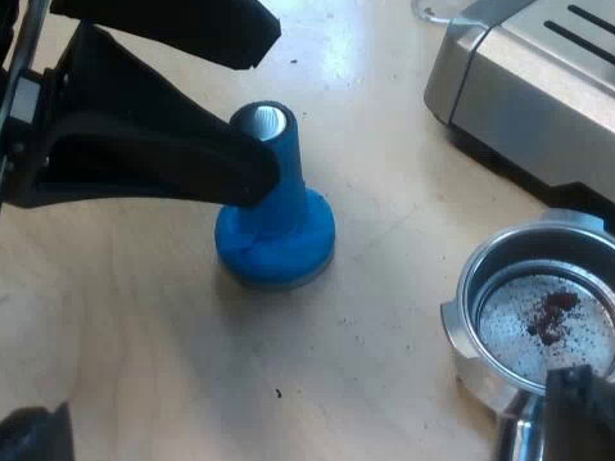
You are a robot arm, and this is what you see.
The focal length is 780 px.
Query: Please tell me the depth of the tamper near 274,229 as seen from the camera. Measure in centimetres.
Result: Close to 30.8 centimetres.
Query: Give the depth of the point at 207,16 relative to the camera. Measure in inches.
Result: Depth: 10.5 inches.
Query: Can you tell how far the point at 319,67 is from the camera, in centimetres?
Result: It's roughly 40.9 centimetres from the lens.
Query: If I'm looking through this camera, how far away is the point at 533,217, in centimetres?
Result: Depth: 34.1 centimetres.
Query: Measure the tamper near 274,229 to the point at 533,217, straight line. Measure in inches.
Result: I'd say 4.5 inches.
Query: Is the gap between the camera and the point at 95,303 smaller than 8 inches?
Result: no
